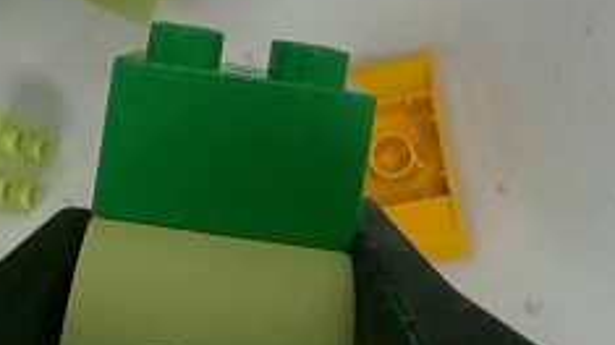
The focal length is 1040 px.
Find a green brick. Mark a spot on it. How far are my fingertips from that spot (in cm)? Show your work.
Where the fingertips would meet: pixel (220, 225), depth ≈ 14.9 cm
Green brick: pixel (213, 147), depth ≈ 12.6 cm
Ahead = object depth − fingertip depth = 12.6 − 14.9 = -2.3 cm
Right of the fingertips ≈ 0.0 cm
Down from the fingertips ≈ -1.2 cm
Total distance = √(ahead² + right² + down²) = √((-2.3)² + 0.0² + (-1.2)²) = 2.6 cm
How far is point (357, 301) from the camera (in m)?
0.12
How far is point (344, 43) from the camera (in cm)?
32.6
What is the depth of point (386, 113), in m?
0.30
